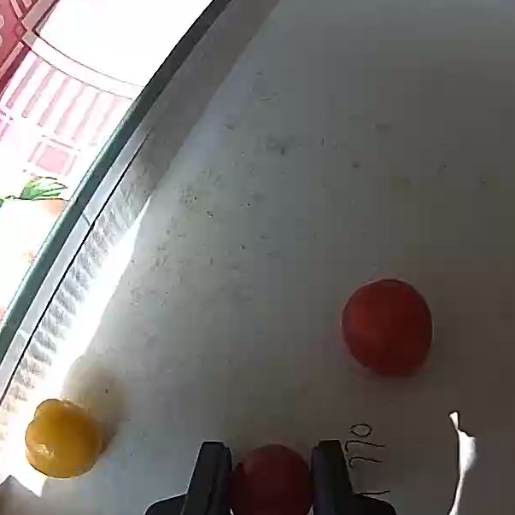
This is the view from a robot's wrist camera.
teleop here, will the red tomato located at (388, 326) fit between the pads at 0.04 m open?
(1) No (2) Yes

(2) Yes

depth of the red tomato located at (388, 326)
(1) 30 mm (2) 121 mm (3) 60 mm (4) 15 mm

(2) 121 mm

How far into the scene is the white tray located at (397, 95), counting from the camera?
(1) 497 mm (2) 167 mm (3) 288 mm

(2) 167 mm

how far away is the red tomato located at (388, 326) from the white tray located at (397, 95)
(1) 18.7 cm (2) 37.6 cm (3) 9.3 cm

(3) 9.3 cm

